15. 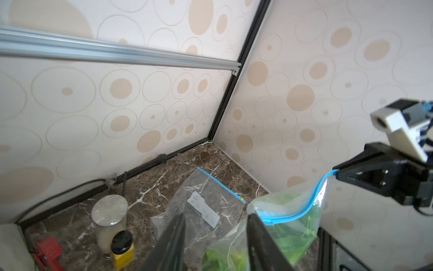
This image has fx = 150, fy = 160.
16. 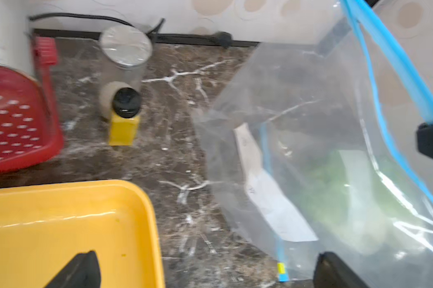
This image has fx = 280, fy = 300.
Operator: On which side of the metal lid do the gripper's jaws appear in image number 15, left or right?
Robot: Right.
